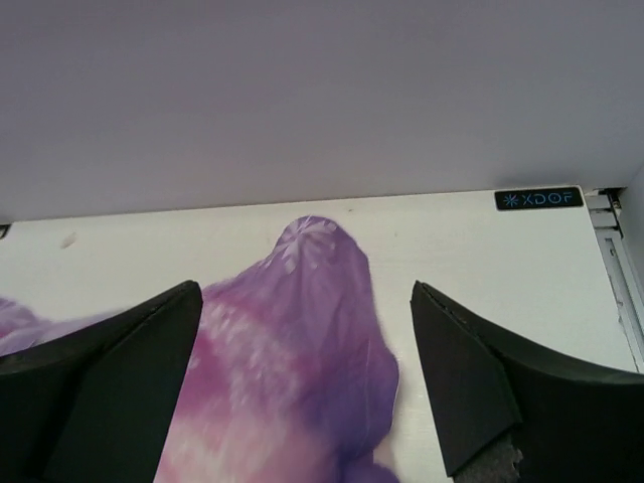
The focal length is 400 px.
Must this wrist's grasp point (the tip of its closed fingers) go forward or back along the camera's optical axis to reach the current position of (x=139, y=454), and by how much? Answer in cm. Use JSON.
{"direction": "back", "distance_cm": 5.0}

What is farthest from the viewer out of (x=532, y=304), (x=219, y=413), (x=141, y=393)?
(x=532, y=304)

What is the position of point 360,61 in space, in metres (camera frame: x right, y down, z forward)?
(0.040, -0.191, 0.404)

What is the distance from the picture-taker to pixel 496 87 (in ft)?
1.36

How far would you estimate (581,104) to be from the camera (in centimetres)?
42.6

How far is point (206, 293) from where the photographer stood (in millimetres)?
407

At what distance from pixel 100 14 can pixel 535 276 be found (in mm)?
561

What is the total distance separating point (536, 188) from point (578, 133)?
4.02 inches

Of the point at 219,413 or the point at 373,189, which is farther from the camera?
the point at 373,189

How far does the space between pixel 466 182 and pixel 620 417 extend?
547 millimetres

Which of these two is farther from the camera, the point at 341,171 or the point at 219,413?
the point at 341,171

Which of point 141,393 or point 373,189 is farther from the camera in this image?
point 373,189

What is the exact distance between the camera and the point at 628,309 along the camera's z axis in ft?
1.50

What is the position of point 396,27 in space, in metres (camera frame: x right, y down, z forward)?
(0.070, -0.208, 0.369)

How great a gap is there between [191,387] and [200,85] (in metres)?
0.32

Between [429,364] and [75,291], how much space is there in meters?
0.67

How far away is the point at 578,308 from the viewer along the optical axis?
461 mm

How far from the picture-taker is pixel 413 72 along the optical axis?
0.41m

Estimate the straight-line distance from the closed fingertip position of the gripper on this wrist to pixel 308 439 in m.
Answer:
0.23

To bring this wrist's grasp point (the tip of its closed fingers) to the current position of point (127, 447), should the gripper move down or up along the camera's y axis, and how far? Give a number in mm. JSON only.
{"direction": "down", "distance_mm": 31}

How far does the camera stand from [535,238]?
51.3 centimetres

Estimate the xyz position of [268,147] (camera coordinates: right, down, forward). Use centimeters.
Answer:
(-7.2, -13.3, 52.4)

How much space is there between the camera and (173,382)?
123mm

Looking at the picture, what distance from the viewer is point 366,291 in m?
0.51

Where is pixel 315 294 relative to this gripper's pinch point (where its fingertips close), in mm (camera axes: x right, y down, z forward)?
(-1, 32, 264)

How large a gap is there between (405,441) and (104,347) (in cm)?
42.2

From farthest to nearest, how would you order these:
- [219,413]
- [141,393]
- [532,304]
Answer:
[532,304], [219,413], [141,393]
